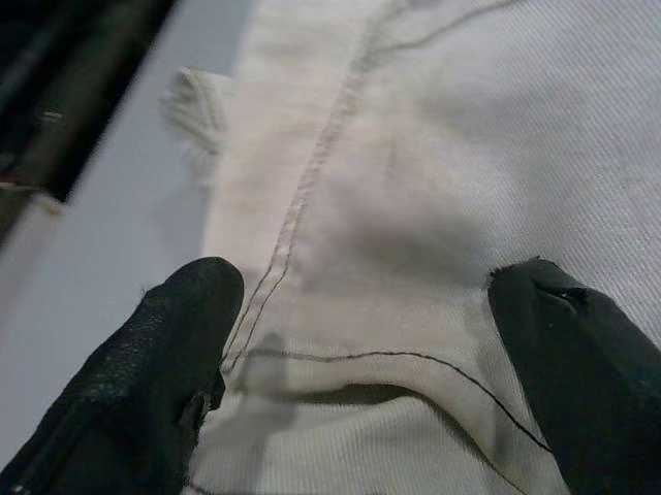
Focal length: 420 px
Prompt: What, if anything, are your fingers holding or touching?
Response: My two black fingers are open and appear to be resting on or very near the pale fabric, with no clear grip on it.

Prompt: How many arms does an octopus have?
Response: An octopus has eight arms.

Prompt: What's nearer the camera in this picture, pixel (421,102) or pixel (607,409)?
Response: In the comparison between pixel (421,102) and pixel (607,409), the closer to the camera is pixel (607,409).

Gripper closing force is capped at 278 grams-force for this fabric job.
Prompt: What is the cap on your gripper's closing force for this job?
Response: The closing force is capped at 278 grams-force.

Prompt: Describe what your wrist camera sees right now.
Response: A pale, off-white piece of fabric with dark stitched seams fills most of the view, lying on a light grey surface. Two black gripper fingers reach in from the lower left and lower right. The upper left corner is dark and blurry.

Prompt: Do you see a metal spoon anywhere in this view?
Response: No, there's no spoon.

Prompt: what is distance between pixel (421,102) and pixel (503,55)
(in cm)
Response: Between pixel (421,102) and pixel (503,55), the distance is 2.5 centimeters.

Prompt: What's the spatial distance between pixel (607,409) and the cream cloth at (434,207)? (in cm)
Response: Straight-line distance, pixel (607,409) to the cream cloth at (434,207): 5.9 centimeters.

